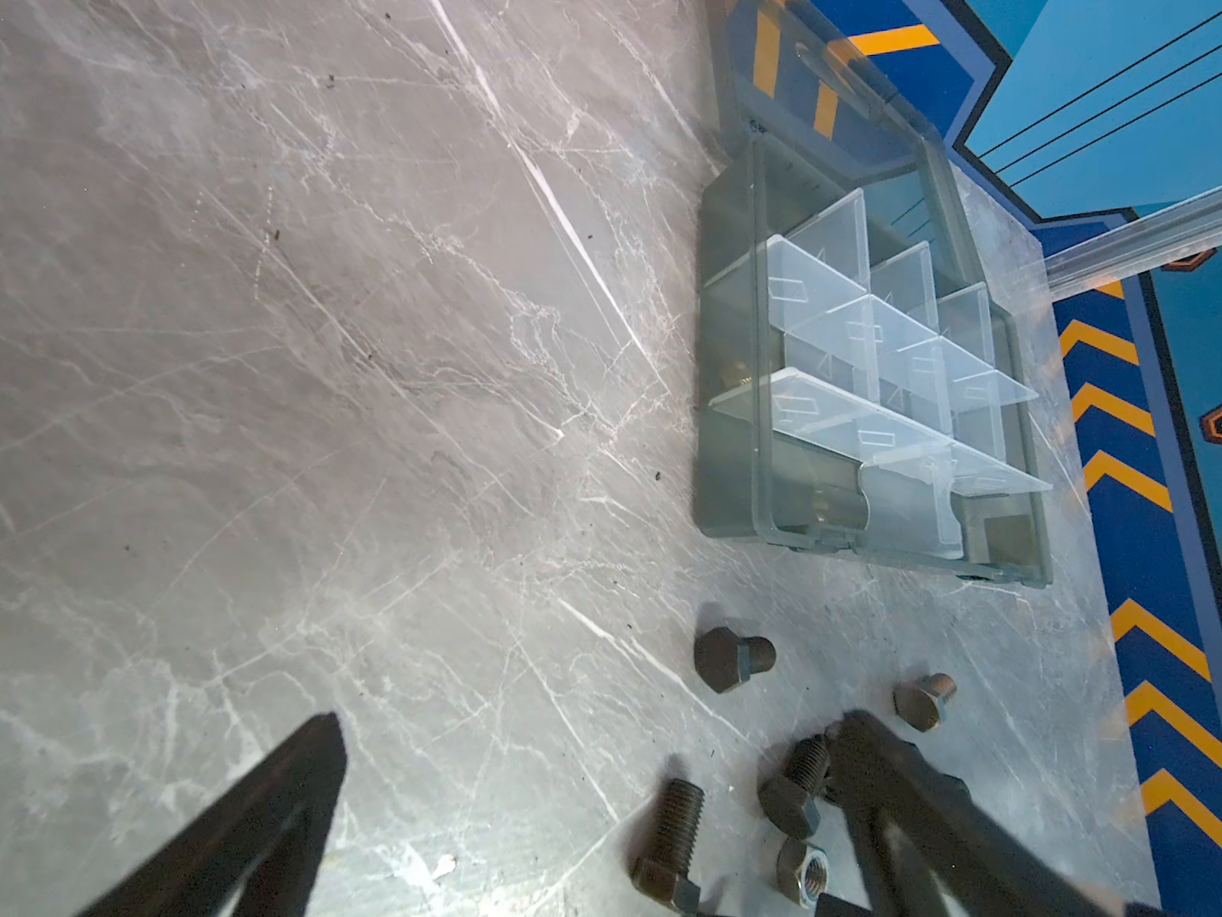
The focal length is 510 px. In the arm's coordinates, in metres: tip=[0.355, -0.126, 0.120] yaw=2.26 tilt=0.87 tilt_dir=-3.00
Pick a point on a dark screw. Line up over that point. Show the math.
Dark screw: at (786, 797)
Where the gripper would land: (425, 670)
Error right in the picture ~ 0.166 m
Error up in the picture ~ -0.061 m
Picture right, in the arm's axes = (cos(yaw), sin(yaw)) = (cos(2.26), sin(2.26)) = (-0.636, 0.772)
Picture up, in the arm's axes = (-sin(yaw), cos(yaw)) = (-0.772, -0.636)
Move = error right * picture right + error up * picture up = 0.166 * (-0.636, 0.772) + (-0.061) * (-0.772, -0.636) = (-0.058, 0.167) m
Target = tip + move = (0.355, -0.126) + (-0.058, 0.167) = (0.297, 0.041) m
Length of the move = sqrt((-0.058)**2 + 0.167**2) = 0.177 m
Lined up to begin with (within 0.02 m)? 0.177 >= 0.02, so no
